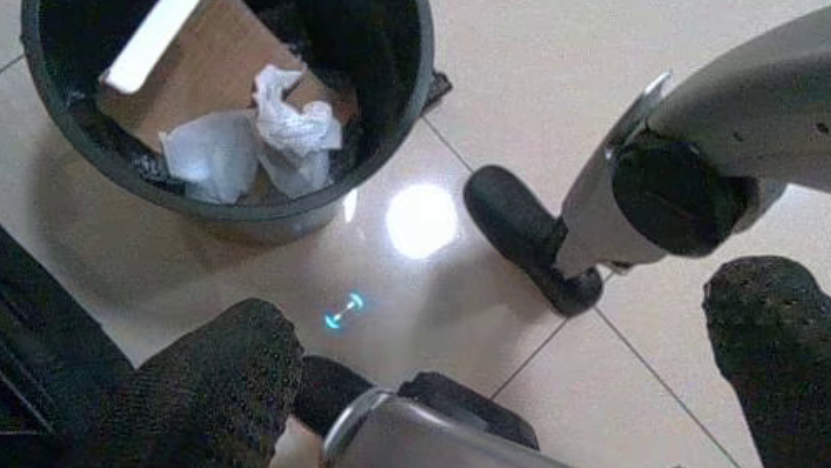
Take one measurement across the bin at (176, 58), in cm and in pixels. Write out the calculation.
Real size ≈ 23.9 cm
Edge pixels: (27, 58), (432, 58)
Size in pixels = 432 - 27 = 405 px
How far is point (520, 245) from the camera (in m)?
0.669
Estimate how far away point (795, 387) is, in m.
0.080
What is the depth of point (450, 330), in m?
0.667
